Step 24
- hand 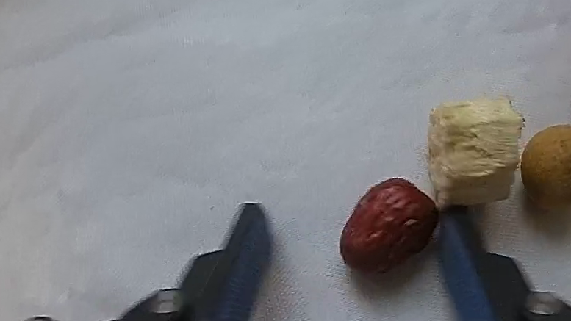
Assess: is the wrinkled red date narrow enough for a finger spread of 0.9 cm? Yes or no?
No.
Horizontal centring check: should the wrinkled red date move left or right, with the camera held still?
Left.
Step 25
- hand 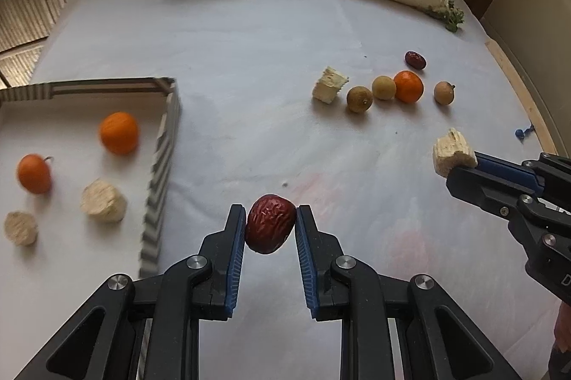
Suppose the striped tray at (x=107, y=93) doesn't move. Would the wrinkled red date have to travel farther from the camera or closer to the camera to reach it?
Farther.
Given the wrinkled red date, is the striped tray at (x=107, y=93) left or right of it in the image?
Left.
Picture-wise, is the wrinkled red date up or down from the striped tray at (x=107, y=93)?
Down.
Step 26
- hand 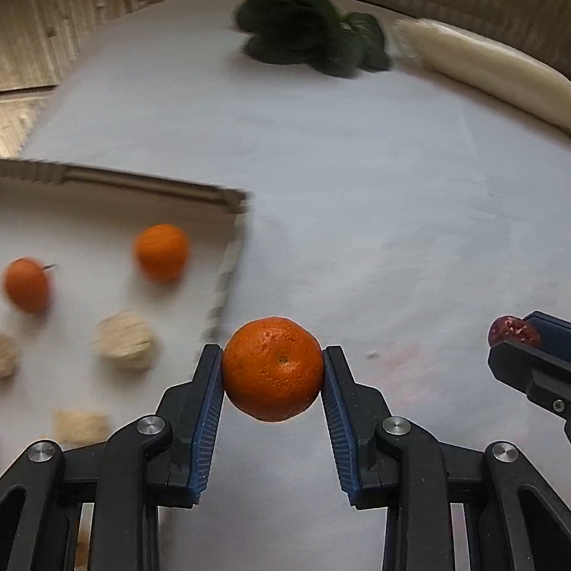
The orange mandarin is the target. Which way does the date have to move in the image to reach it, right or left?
Left.
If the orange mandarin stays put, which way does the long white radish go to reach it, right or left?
Left.
